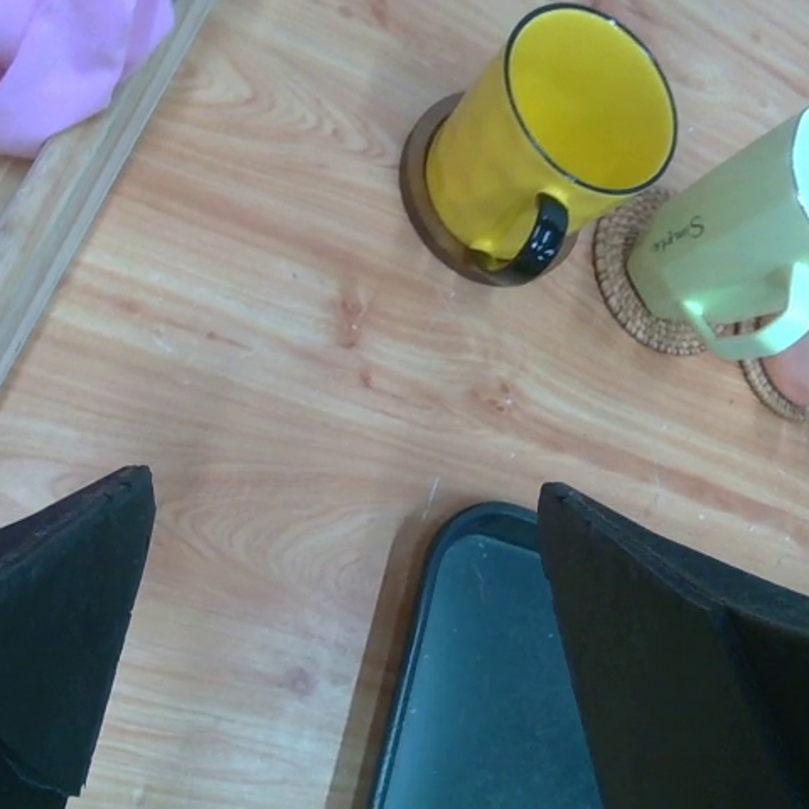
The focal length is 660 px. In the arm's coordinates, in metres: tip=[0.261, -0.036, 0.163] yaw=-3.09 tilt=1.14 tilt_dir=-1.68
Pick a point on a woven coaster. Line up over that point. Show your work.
Woven coaster: at (617, 231)
Where the gripper would land: (229, 528)
Error right in the picture ≈ 0.214 m
Error up in the picture ≈ 0.181 m
Picture right, in the arm's axes = (cos(yaw), sin(yaw)) = (cos(-3.09), sin(-3.09)) = (-0.999, -0.052)
Picture up, in the arm's axes = (-sin(yaw), cos(yaw)) = (0.052, -0.999)
Move = error right · picture right + error up · picture up = 0.214 · (-0.999, -0.052) + 0.181 · (0.052, -0.999) = (-0.204, -0.192) m
Target = tip + move = (0.261, -0.036) + (-0.204, -0.192) = (0.057, -0.228) m
Distance to move = √((-0.204)² + (-0.192)²) = 0.280 m
Lined up already (within 0.02 m)? 0.280 ≥ 0.02, so no
